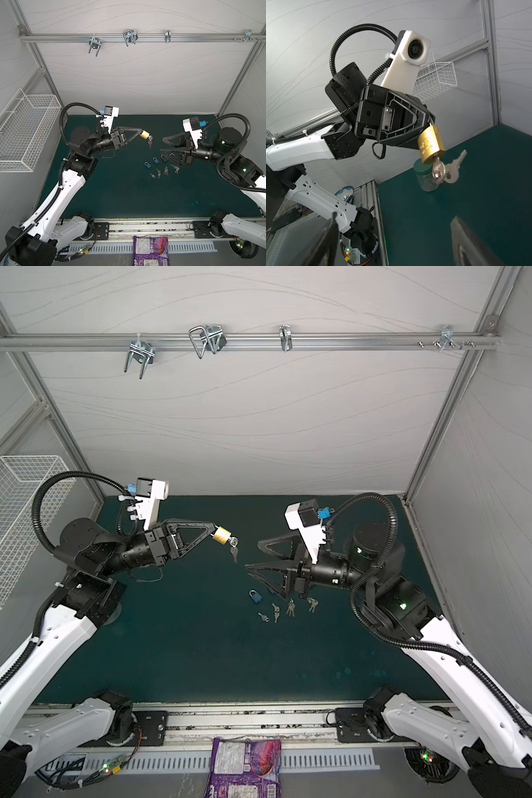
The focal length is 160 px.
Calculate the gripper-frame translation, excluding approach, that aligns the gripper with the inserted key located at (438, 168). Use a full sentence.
Lining the jaws up with the inserted key located at (438, 168) requires a translation of 3.6 cm right and 0.9 cm up.
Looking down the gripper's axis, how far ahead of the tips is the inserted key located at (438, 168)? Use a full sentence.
Along where the gripper points, the separation between its tips and the inserted key located at (438, 168) is 4.0 cm.
